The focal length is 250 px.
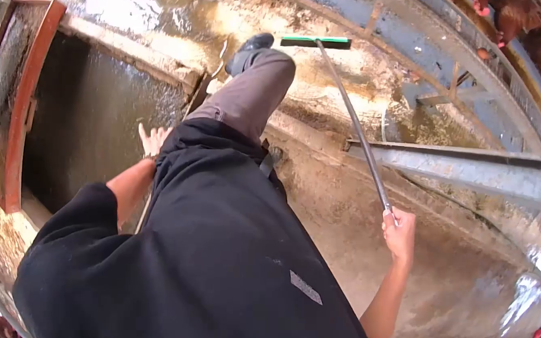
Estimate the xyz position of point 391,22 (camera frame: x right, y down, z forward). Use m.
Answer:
(0.790, -0.902, 1.241)

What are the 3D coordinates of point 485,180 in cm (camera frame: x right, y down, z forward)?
(38.4, 3.6, 31.7)

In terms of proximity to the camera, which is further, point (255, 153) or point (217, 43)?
point (217, 43)

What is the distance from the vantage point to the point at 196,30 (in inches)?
50.24

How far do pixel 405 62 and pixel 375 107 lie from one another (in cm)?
44.5

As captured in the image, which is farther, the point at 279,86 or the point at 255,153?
the point at 279,86

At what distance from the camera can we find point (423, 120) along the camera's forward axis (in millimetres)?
1376

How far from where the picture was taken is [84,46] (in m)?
1.260

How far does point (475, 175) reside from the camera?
35.0 centimetres

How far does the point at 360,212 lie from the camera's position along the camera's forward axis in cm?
143.9

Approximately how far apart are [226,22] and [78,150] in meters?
1.423

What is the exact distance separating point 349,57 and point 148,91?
1244 mm

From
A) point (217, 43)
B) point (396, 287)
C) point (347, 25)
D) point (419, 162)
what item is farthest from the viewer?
point (217, 43)

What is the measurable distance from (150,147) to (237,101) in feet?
0.753

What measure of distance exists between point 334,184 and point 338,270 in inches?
23.92

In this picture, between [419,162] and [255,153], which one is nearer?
[255,153]

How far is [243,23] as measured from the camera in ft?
4.239

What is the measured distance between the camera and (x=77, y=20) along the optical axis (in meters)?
1.032

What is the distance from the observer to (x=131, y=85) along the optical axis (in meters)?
1.318

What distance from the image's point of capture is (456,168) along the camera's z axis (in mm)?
413

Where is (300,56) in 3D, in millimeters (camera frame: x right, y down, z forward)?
(178, -647, 1325)

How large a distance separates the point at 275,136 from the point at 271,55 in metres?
0.731

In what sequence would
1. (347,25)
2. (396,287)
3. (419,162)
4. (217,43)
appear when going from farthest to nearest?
(217,43) > (347,25) > (419,162) > (396,287)
